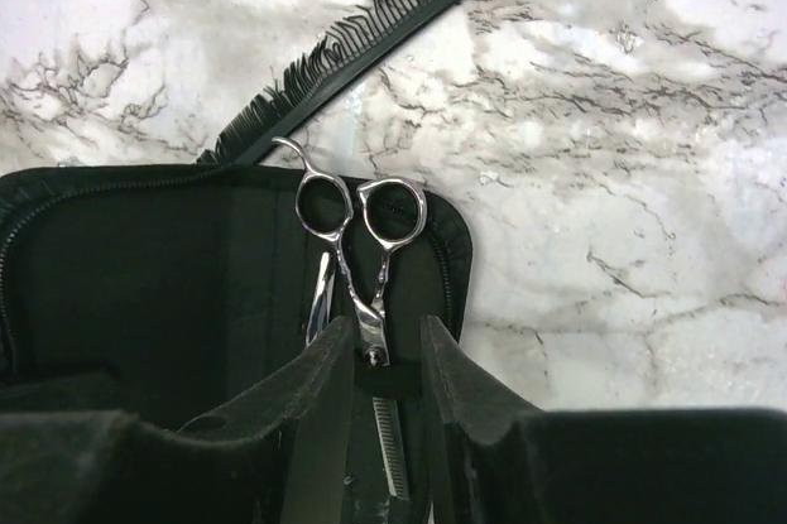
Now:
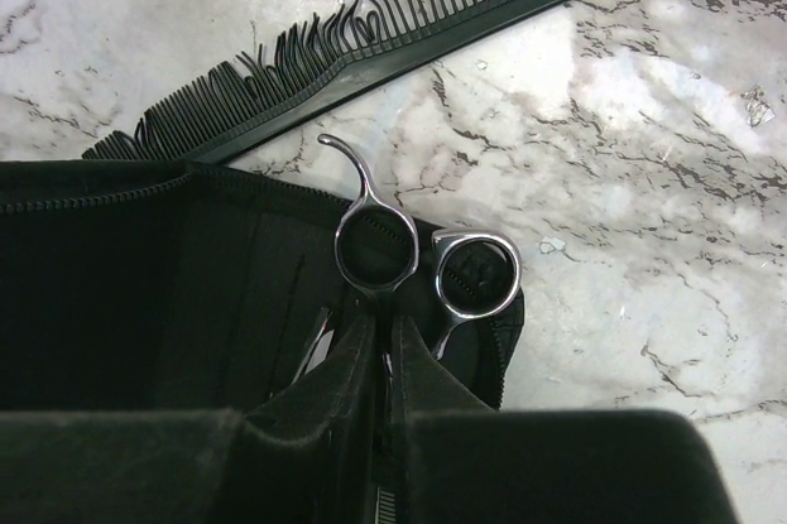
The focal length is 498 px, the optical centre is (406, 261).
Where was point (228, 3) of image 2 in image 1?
[256, 58]
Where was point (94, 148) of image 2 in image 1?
[195, 162]
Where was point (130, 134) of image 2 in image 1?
[213, 150]
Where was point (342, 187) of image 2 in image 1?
[333, 161]
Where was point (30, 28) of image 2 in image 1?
[163, 99]
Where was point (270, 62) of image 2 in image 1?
[282, 88]
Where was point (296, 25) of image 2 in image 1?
[293, 62]
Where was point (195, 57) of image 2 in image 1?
[242, 95]
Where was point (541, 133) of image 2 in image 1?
[460, 94]
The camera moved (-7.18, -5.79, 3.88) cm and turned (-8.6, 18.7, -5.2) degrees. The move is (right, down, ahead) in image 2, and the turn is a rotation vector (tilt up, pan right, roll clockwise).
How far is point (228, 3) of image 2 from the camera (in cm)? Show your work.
Same point in image 1: (256, 58)
Lens distortion: small
With the camera's turn undone = (256, 58) rotated by (8.6, -18.7, 5.2) degrees = (57, -109)
Shift in x = 57 - 228 = -171 px
Pixels from centre = 57 - 406 = -349 px
Depth = (focal length * move right - pixels from centre * move ahead) / shift = (498 * (-7.18) - (-349) * 3.88) / (-171) = (-3575.64 - (-1354.12)) / (-171) = -2221.52 / (-171) = 13.0 cm
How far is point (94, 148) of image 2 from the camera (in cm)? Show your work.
Same point in image 1: (195, 162)
Lens distortion: small
With the camera's turn undone = (195, 162) rotated by (8.6, -18.7, 5.2) degrees = (-39, 13)
Shift in y = 13 - 148 = -135 px
Pixels from centre = 13 - 261 = -248 px
Depth = (focal length * move down - pixels from centre * move ahead) / shift = (498 * (-5.79) - (-248) * 3.88) / (-135) = (-2883.42 - (-962.24)) / (-135) = -1921.18 / (-135) = 14.2 cm
